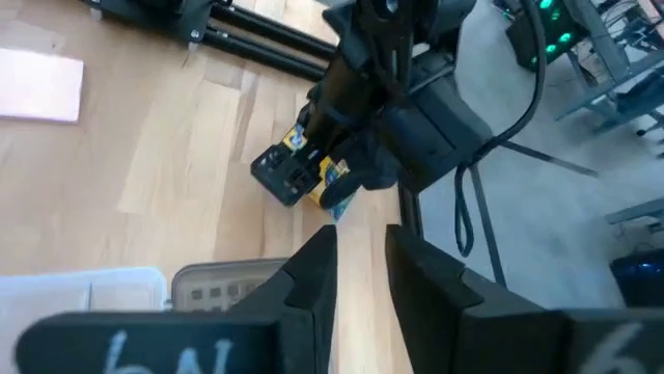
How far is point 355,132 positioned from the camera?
0.30 metres

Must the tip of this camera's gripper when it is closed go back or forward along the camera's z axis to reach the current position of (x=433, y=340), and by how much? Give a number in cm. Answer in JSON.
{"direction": "back", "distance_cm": 3.8}

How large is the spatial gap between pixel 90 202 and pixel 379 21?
0.30 m

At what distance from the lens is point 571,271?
2.03 meters

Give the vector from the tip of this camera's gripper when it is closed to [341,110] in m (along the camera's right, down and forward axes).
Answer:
(0.000, -0.081, 0.168)

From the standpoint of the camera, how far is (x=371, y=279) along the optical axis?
40.8cm

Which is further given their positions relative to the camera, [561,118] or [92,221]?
[561,118]

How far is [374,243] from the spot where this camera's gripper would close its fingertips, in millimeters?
331

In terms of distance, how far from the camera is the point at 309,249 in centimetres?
8.6

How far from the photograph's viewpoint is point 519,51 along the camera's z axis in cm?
307.9

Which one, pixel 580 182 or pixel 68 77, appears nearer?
pixel 68 77

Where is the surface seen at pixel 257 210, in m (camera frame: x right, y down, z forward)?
(-0.081, 0.027, 0.381)

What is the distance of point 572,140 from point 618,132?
3.290 feet

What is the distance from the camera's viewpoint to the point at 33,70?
13.05 inches

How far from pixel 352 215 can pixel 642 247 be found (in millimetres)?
3082

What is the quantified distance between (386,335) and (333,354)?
0.07 m

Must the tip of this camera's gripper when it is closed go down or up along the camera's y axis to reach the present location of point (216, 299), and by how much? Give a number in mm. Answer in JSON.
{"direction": "down", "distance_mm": 87}

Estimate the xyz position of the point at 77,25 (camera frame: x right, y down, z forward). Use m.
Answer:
(-0.286, -0.183, 0.376)

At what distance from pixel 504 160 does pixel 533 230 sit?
19.29 inches

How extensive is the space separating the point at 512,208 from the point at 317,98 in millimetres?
2094

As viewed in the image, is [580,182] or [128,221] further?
[580,182]

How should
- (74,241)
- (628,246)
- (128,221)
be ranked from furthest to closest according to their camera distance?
(628,246), (128,221), (74,241)

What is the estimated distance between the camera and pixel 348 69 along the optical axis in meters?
0.24

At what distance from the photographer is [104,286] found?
0.928 feet

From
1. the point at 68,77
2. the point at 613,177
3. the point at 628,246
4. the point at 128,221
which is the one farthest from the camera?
the point at 613,177

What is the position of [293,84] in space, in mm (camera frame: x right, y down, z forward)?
(-53, -148, 486)

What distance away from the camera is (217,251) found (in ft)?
1.12
